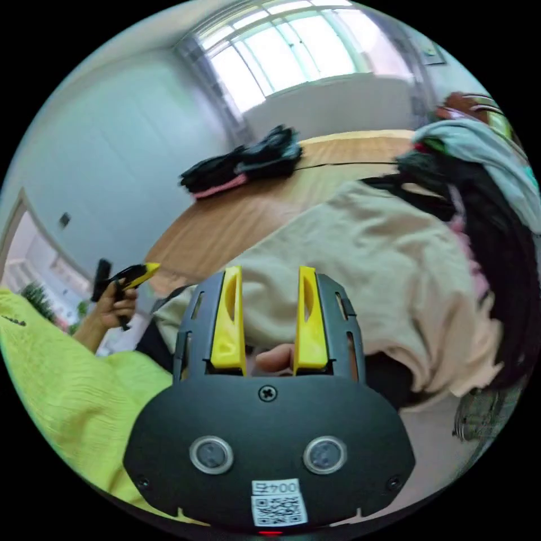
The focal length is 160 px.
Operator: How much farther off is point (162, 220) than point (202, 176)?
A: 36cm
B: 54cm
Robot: B
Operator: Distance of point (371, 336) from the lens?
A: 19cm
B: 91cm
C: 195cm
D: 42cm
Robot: A
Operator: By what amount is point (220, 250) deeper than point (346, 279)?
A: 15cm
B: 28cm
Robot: B
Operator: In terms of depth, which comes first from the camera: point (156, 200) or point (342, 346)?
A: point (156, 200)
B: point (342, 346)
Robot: B
